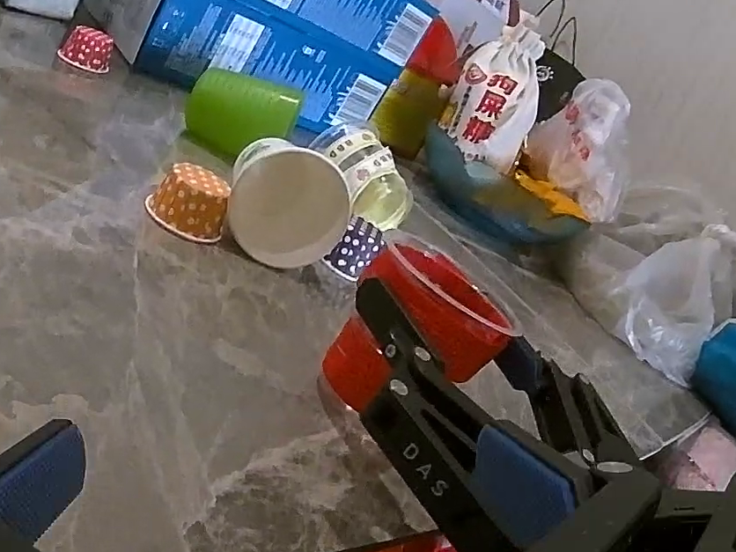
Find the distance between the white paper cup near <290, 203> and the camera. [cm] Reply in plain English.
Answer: By my estimate, the white paper cup near <290, 203> is 37.0 cm from the camera.
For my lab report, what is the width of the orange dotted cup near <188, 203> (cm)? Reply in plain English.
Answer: Edge to edge, the orange dotted cup near <188, 203> spans 4.2 cm.
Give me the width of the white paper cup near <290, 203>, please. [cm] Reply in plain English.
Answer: The true width of the white paper cup near <290, 203> is 7.1 cm.
